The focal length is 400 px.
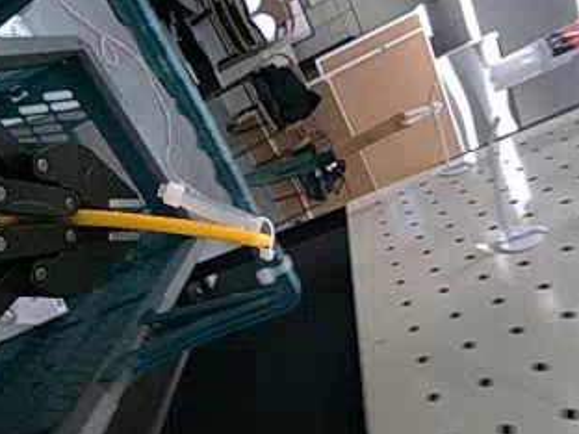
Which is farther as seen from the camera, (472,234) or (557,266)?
(472,234)

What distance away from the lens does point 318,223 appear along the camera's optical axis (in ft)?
1.742

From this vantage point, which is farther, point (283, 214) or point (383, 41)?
point (283, 214)

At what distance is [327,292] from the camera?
0.471 meters

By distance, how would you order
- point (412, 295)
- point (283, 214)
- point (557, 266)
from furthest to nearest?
point (283, 214)
point (412, 295)
point (557, 266)

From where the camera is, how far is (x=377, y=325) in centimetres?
29.5

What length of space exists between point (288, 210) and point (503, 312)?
12.413 feet

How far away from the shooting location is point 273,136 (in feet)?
12.076

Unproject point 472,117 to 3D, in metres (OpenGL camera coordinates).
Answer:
(2.183, 1.187, -4.738)

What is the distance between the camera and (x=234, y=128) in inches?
145.52

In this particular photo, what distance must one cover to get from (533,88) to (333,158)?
4.121 m

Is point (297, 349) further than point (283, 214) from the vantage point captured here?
No

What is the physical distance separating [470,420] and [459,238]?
17.5cm

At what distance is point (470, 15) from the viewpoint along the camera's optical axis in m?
4.421

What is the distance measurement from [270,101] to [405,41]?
1.421 meters

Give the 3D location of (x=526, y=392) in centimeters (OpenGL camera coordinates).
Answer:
(11.9, -8.9, -19.9)

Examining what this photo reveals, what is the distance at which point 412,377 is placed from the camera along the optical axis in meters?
0.239

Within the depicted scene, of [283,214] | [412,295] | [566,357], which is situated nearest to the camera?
[566,357]

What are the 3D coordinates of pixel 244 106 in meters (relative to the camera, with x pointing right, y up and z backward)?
(-0.416, 1.018, -3.723)

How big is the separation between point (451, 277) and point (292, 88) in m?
3.023

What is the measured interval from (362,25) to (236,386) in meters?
4.513

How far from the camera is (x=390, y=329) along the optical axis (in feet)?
0.933

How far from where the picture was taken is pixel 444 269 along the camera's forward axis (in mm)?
313
